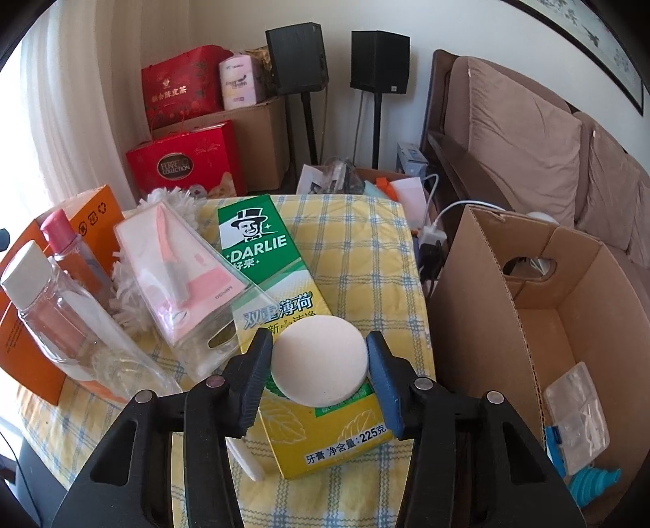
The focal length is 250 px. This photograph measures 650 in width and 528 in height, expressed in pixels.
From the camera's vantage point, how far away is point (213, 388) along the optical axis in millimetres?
72

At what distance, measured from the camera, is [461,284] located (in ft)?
0.63

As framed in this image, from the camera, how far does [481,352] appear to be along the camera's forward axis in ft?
0.46

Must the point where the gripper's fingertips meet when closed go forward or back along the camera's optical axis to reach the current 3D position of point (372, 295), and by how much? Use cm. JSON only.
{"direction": "forward", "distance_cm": 7.1}

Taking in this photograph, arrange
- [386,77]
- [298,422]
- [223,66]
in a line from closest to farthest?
[298,422]
[223,66]
[386,77]

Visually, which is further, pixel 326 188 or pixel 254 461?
pixel 326 188

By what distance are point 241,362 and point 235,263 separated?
0.10 m

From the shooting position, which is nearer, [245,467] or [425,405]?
[425,405]

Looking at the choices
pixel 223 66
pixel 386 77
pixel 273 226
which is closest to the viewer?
pixel 273 226

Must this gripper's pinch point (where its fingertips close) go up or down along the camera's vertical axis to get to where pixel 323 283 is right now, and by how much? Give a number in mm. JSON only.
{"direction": "up", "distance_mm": 25}

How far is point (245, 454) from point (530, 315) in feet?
1.21

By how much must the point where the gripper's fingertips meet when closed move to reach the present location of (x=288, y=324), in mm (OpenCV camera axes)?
(-18, -6, 7)

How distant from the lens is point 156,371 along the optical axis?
0.14 metres

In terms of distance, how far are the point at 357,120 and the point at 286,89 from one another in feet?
1.12

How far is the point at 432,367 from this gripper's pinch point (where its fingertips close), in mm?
87

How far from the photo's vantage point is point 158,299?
0.478 feet

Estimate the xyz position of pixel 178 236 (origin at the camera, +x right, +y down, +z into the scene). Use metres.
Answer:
(-0.121, -0.028, 0.190)

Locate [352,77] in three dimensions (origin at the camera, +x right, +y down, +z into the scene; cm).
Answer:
(11.1, -63.8, 64.8)

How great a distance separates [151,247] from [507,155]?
835mm

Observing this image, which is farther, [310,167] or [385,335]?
[310,167]

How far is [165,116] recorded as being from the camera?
505 millimetres

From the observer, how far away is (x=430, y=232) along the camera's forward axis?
0.46 m

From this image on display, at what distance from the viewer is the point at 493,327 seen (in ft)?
0.43

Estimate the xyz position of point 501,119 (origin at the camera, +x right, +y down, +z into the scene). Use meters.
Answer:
(0.543, -0.448, 0.493)

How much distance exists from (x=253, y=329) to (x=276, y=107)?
2.261ft

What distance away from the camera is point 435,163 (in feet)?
2.11

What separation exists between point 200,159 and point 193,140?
0.179 ft
